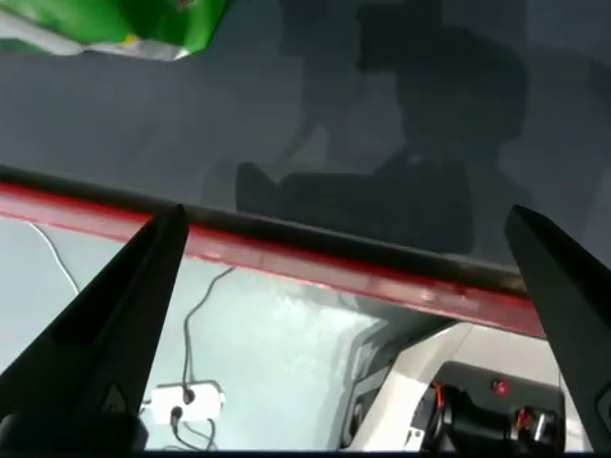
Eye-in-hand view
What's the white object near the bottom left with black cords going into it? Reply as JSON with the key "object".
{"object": "power strip"}

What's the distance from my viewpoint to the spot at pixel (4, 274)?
122.5 cm

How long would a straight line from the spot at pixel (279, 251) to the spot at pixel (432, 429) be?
93.6 cm

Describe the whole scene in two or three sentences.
Two black gripper fingers frame a view down over a dark grey surface with a red edge, with a shiny green packet in the top left corner and shadows cast across the surface. Beyond the edge is a pale floor with a white power strip and cords. At the bottom right is part of a white machine-like object with a dark panel and black and red parts.

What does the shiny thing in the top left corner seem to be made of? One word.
Plastic

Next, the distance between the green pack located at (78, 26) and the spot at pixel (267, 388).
120.2 cm

